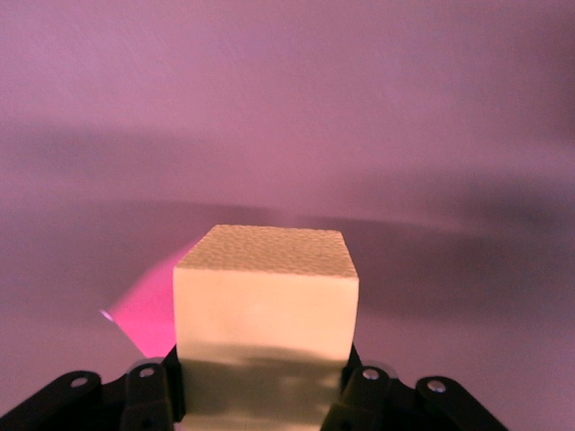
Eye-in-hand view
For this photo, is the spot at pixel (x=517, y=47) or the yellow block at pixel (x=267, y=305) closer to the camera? the yellow block at pixel (x=267, y=305)
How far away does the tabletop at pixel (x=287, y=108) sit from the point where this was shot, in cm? approximately 23.3 cm
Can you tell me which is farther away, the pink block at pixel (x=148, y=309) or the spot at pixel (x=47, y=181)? the spot at pixel (x=47, y=181)
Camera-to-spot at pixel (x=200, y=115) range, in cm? approximately 23.5 cm
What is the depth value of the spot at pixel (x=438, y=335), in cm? approximately 28.1 cm
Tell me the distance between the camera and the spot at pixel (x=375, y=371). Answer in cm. approximately 11.5 cm
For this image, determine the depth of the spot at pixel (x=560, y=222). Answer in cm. approximately 25.2 cm
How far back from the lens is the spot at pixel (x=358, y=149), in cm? approximately 24.0 cm
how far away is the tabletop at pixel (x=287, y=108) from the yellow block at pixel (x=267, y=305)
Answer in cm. approximately 16.0 cm
